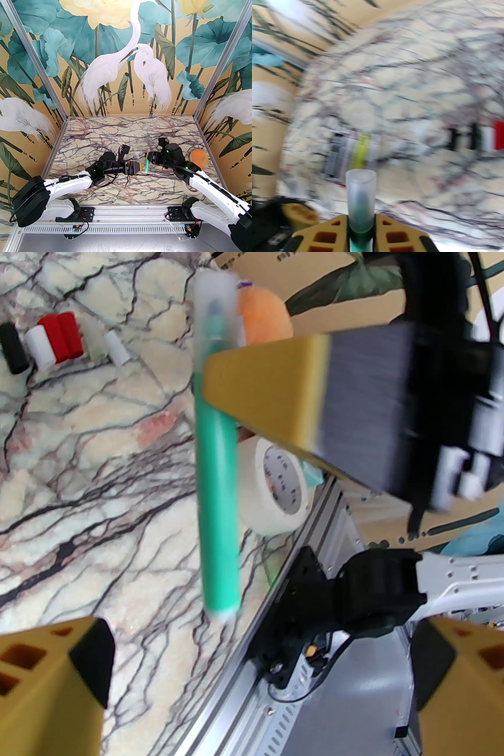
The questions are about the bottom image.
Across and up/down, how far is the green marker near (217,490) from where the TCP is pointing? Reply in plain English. About 0.9 cm left and 1.1 cm up.
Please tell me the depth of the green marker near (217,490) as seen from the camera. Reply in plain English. 13.1 cm from the camera.
